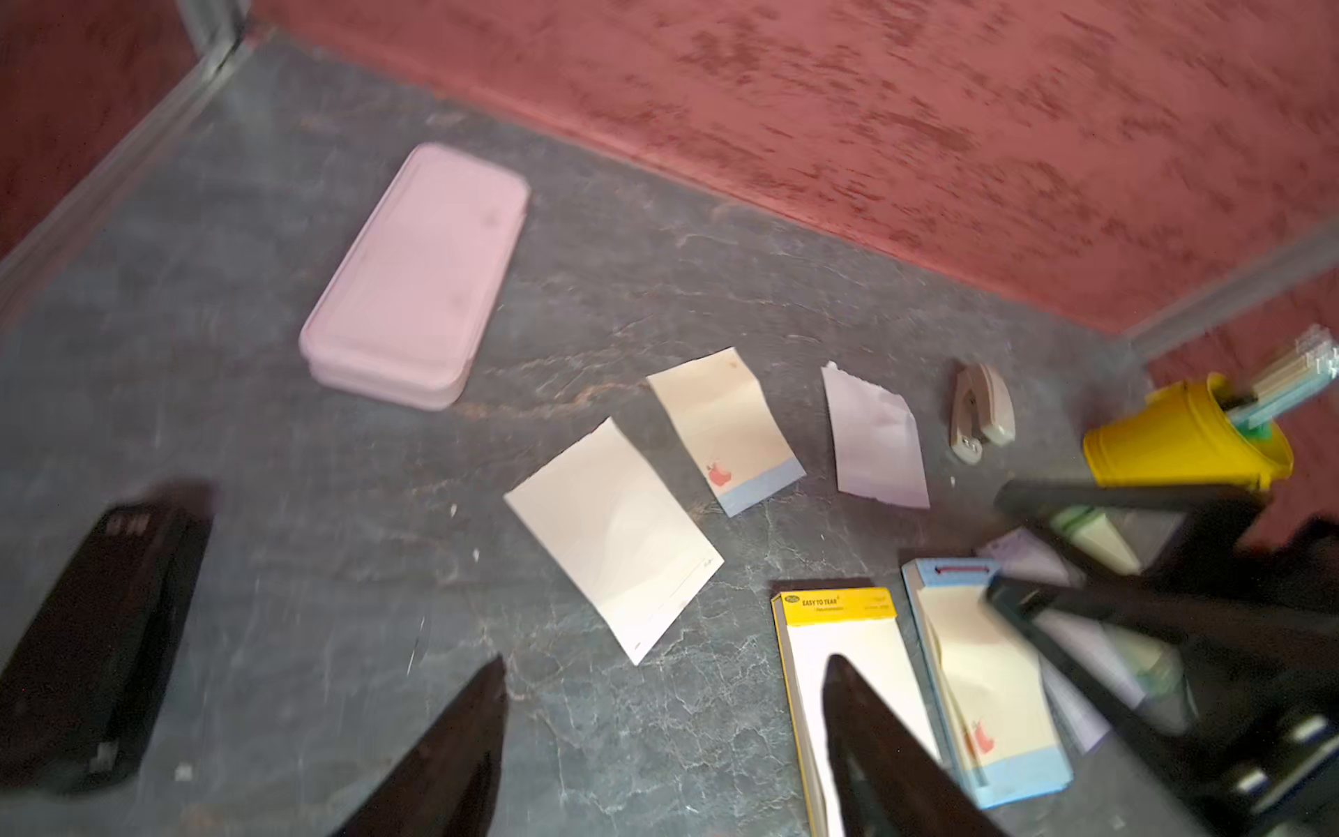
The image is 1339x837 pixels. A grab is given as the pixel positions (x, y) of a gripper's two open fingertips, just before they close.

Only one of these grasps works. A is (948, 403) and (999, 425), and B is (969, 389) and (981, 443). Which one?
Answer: A

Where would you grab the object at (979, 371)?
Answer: [[951, 395], [1000, 464]]

